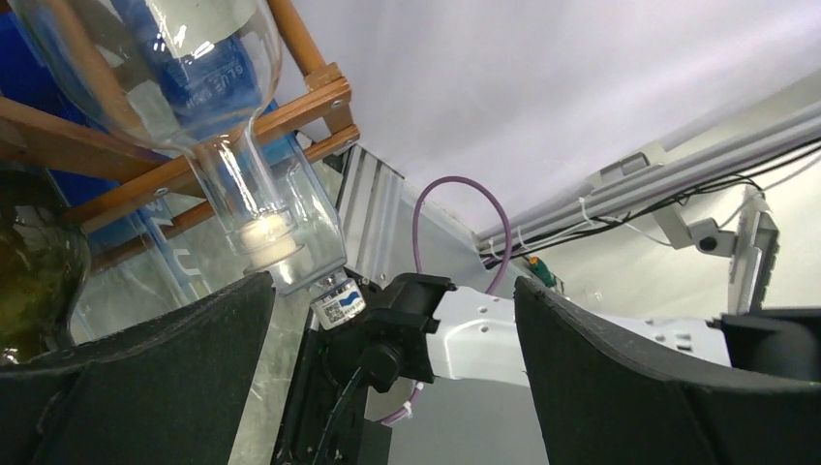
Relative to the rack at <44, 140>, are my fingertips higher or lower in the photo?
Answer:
Lower
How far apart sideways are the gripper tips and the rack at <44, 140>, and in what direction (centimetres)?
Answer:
Left by 12.0 cm
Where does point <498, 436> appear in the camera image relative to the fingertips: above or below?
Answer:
Below
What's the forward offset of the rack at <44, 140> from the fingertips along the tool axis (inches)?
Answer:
Approx. 1.3 in
